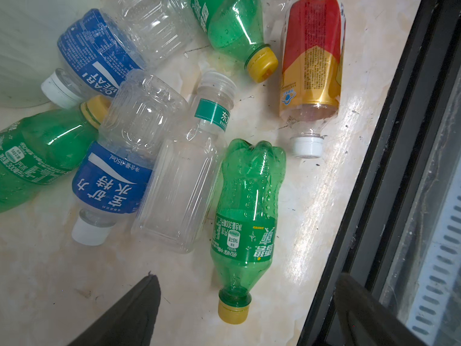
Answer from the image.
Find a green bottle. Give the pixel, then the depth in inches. x=246, y=201, 7 inches
